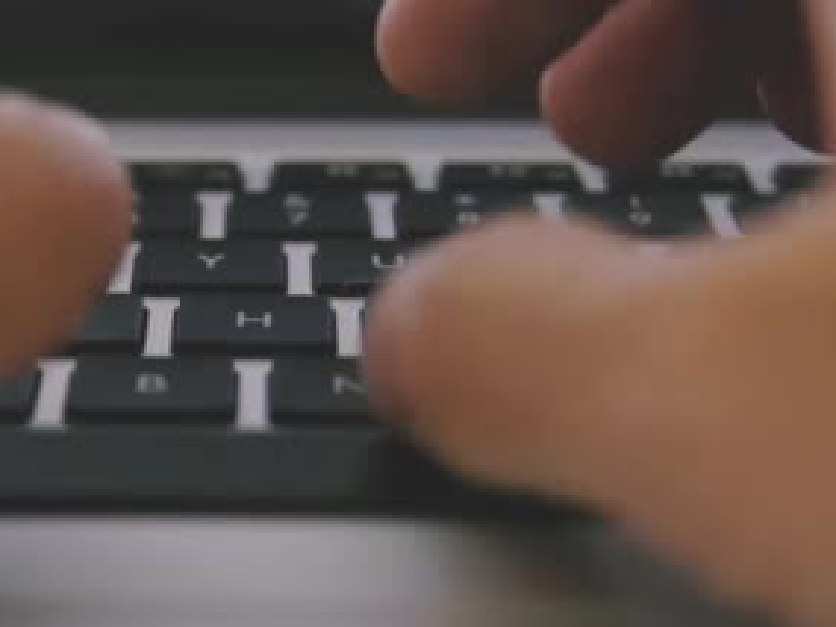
est. length of the key with letter b seen at (154, 392) ... 0.016 meters
the key with letter b seen at (154, 392) camera distance ... 0.273 meters
